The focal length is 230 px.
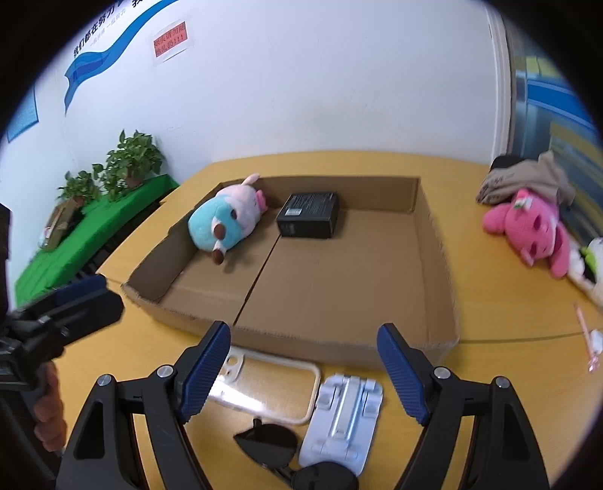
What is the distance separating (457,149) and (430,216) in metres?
0.696

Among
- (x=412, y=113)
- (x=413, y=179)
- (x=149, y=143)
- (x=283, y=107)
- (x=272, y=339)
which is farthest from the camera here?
(x=149, y=143)

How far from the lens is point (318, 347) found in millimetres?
198

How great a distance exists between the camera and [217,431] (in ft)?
0.627

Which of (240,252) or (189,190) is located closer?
(240,252)

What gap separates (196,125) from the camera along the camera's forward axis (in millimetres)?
882

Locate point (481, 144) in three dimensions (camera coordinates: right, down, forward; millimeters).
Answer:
(716, -467, 633)

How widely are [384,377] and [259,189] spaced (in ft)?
1.407

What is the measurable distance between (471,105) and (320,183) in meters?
0.748

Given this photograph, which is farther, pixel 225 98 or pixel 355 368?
pixel 225 98

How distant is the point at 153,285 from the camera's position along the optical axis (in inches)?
13.23

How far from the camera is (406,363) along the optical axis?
0.078 metres

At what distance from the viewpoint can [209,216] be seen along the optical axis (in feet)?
1.172

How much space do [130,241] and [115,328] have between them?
1.134 feet

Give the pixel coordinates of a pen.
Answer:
(584,336)

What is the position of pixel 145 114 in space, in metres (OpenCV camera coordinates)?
(-0.860, -0.803, 0.853)

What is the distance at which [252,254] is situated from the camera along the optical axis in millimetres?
403

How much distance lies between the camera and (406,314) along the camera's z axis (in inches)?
10.71
